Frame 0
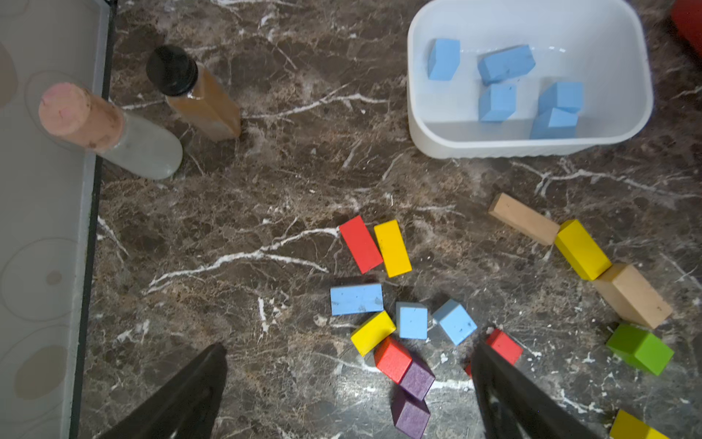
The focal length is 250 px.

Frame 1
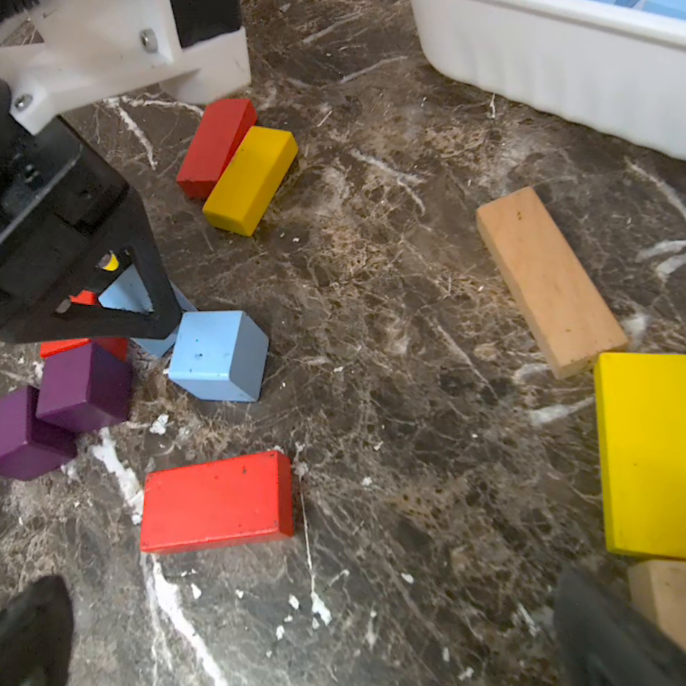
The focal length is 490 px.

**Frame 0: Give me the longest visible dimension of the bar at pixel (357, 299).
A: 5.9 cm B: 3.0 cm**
A

